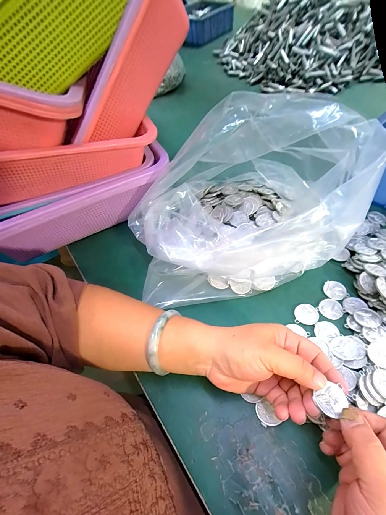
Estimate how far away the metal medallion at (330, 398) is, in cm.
20.2
